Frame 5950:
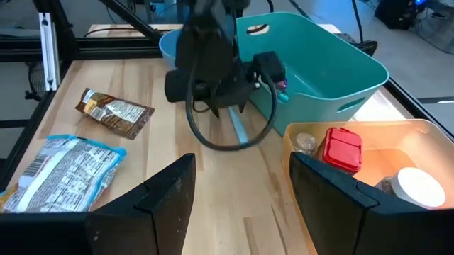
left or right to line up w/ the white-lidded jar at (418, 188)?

right

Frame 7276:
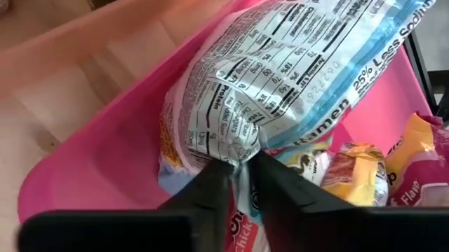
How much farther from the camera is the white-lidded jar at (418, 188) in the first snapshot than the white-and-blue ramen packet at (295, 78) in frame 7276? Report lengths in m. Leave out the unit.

0.151

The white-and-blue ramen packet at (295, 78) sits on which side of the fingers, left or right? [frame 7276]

right

